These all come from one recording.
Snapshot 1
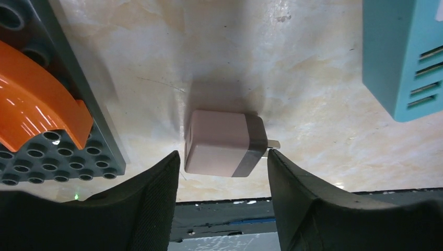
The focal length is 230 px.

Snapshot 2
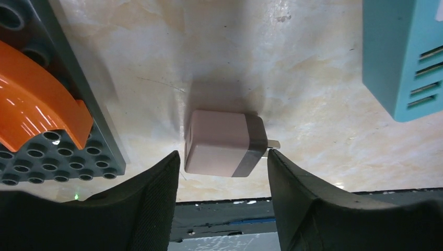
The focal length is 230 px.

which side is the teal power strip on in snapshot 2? Right.
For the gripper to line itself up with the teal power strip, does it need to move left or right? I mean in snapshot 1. Right.
